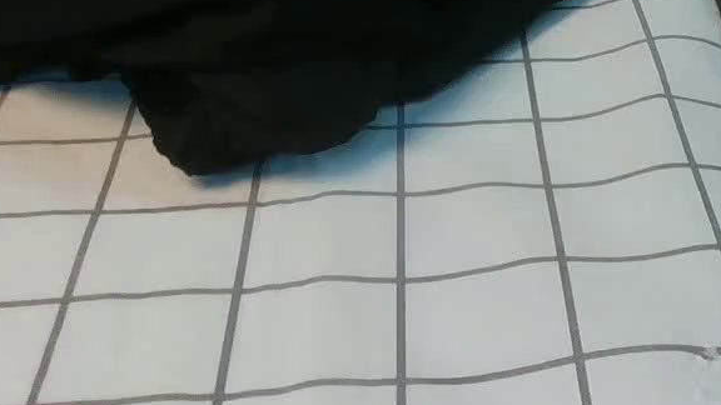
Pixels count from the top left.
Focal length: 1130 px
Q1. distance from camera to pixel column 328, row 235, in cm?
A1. Its depth is about 35.0 centimeters.

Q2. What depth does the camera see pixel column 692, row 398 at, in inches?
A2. I'd estimate 11.2 inches.

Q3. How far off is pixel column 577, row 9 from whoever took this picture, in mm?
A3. I'd say 445 millimeters.

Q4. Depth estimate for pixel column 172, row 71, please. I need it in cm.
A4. Roughly 36.0 centimeters from the viewpoint.

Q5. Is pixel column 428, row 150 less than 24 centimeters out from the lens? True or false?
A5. false

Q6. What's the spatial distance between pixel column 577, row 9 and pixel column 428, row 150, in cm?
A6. It's about 11.0 centimeters.

